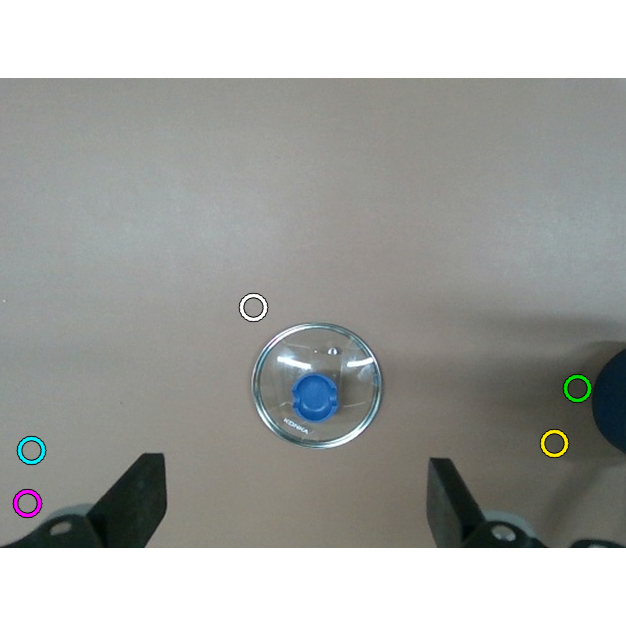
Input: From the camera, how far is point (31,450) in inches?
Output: 24.7 inches.
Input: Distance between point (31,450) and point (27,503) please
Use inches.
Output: 3.1 inches.
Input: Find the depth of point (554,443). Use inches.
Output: 23.2 inches.
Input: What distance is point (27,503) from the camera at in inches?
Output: 25.0 inches.
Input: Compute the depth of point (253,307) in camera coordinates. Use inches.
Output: 23.2 inches.
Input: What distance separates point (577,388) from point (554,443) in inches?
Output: 3.3 inches.
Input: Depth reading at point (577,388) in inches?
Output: 22.8 inches.
